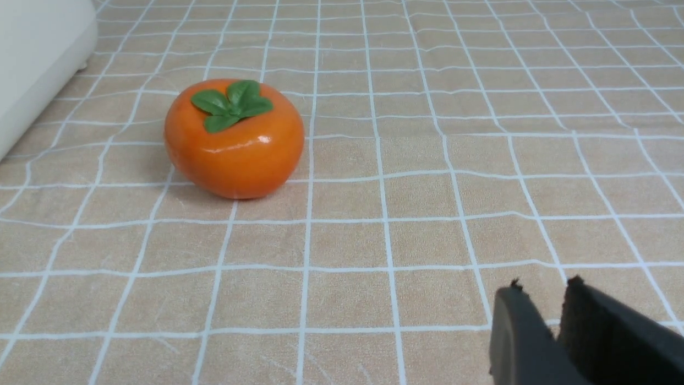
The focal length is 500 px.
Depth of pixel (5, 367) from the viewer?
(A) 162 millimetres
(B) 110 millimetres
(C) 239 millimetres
(C) 239 millimetres
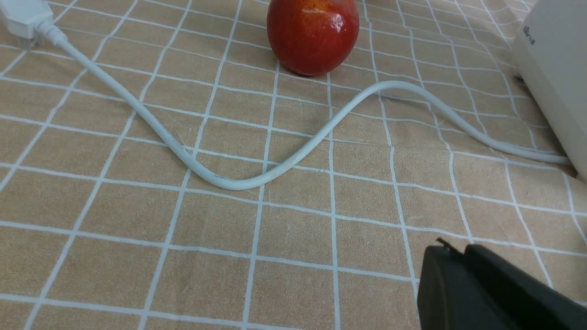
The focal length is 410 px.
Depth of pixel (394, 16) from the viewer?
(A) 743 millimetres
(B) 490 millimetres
(B) 490 millimetres
